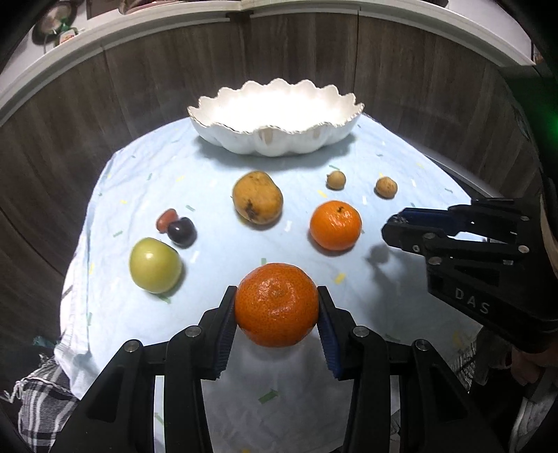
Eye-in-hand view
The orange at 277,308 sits 9.2 cm from the camera.
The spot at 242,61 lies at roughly 54.6 cm from the camera.
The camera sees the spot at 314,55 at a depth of 42.3 cm.
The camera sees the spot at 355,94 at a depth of 45.0 cm.
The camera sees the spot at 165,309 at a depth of 16.0 cm.
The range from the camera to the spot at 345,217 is 17.3 cm.
